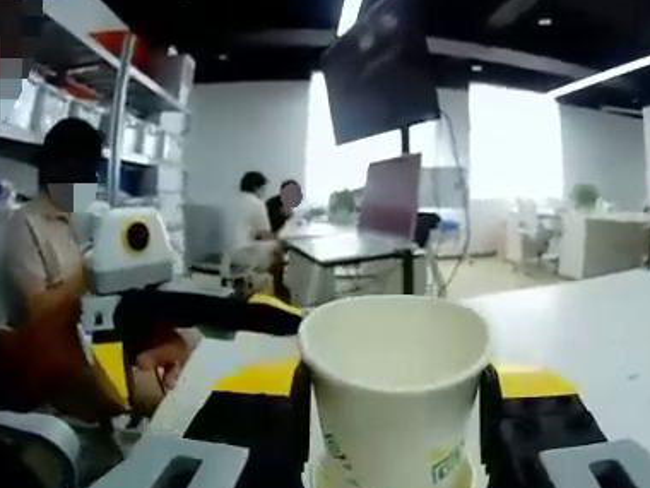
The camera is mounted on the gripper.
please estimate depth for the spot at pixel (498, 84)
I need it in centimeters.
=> 482.6
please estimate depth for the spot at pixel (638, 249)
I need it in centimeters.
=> 290.9
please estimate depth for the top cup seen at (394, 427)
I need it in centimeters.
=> 9.6
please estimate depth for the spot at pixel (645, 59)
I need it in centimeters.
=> 251.9
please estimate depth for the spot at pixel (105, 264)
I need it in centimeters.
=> 24.3
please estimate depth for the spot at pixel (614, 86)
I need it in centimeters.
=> 408.5
